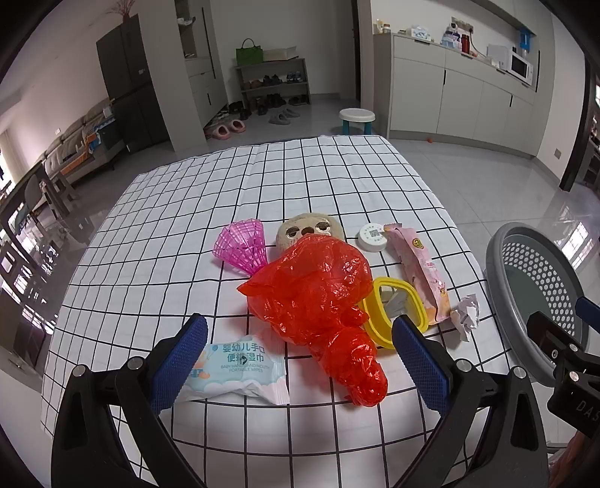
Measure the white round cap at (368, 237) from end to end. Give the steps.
True size ≈ 3.4 cm
Endpoints: (358, 237), (386, 237)
Size in the image = 386 − 358 = 28 px
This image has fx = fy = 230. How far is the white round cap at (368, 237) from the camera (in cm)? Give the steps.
Distance = focal length × true size / size in the image = 230 × 3.4 / 28 = 27.9 cm
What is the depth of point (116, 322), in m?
0.23
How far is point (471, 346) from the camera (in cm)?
17.2
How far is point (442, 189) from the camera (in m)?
1.07
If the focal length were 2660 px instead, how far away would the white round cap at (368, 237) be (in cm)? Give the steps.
Distance = focal length × true size / size in the image = 2660 × 3.4 / 28 = 323.0 cm
